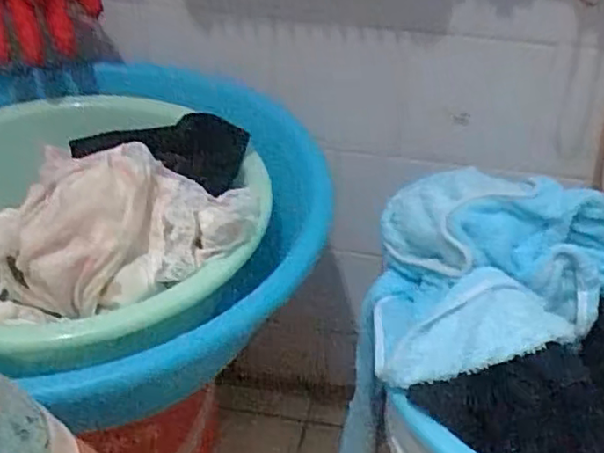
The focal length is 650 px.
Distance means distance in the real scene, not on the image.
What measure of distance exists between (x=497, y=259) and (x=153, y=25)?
0.508 m

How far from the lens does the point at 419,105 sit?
29.61 inches

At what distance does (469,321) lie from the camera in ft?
1.709

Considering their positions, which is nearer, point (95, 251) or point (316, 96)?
point (95, 251)

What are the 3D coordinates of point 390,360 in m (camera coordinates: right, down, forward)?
(0.073, 0.110, 0.523)

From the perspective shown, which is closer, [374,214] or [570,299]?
[570,299]

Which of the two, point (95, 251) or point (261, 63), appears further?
point (261, 63)

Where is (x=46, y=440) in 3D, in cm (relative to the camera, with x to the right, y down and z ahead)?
(-12.0, 10.1, 30.4)

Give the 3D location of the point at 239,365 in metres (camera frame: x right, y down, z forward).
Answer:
(-0.097, 0.217, 0.998)

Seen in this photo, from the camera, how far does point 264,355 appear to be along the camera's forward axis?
0.982 metres

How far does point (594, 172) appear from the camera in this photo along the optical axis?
0.733 m

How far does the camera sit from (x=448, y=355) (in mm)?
506

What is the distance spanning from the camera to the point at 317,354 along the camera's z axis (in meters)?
0.961

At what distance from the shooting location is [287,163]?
0.661 metres

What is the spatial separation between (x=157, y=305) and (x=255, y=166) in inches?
8.90

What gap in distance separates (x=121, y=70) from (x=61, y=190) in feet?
0.842

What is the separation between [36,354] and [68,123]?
33.8 cm

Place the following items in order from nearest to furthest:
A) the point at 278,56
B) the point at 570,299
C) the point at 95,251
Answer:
1. the point at 95,251
2. the point at 570,299
3. the point at 278,56

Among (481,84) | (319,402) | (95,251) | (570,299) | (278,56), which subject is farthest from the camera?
(319,402)

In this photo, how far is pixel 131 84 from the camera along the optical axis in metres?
0.748

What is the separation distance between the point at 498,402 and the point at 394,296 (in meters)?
0.143

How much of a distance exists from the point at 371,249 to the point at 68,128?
0.410 meters

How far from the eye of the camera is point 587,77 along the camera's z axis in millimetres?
679
